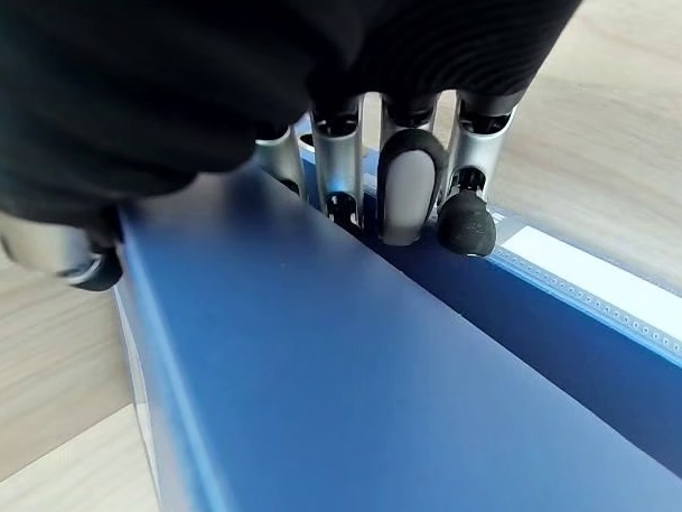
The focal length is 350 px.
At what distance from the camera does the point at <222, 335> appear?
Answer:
~5.7 cm.
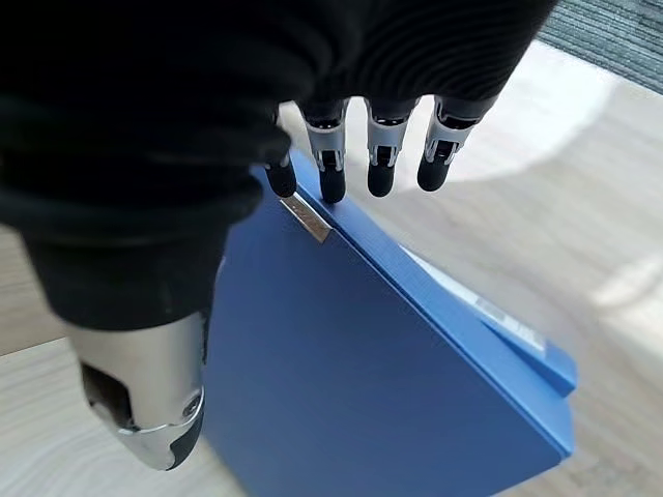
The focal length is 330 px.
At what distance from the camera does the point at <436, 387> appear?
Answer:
~14.1 cm.
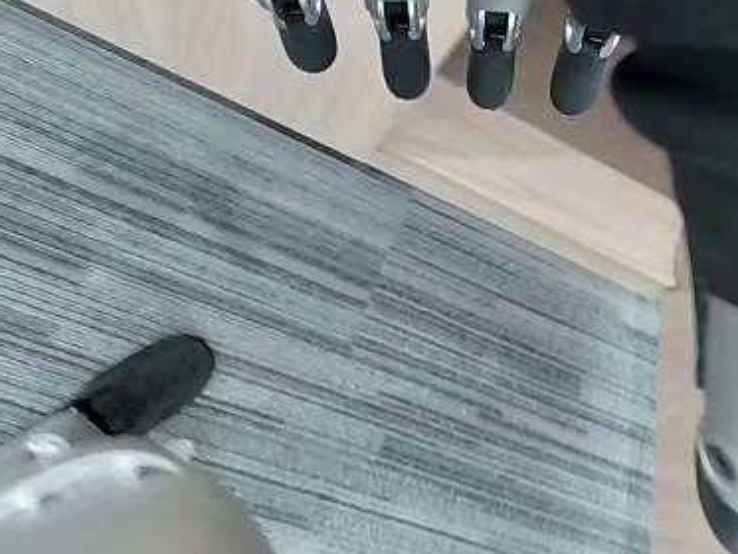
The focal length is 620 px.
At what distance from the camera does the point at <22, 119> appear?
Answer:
~59.8 cm.
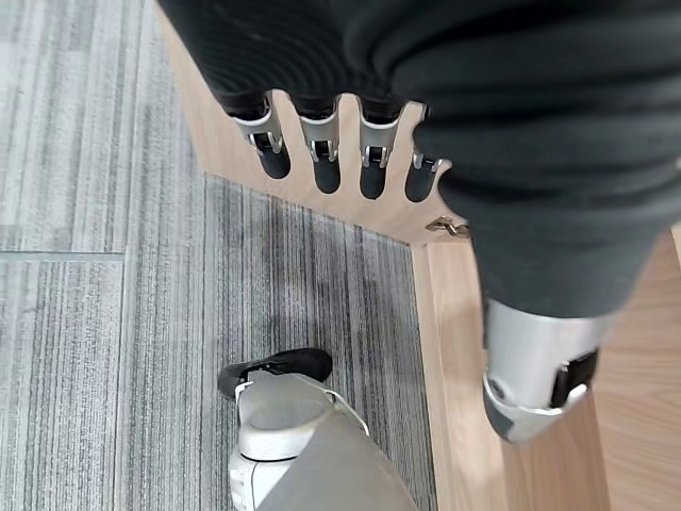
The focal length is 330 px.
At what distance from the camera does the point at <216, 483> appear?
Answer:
~51.3 cm.
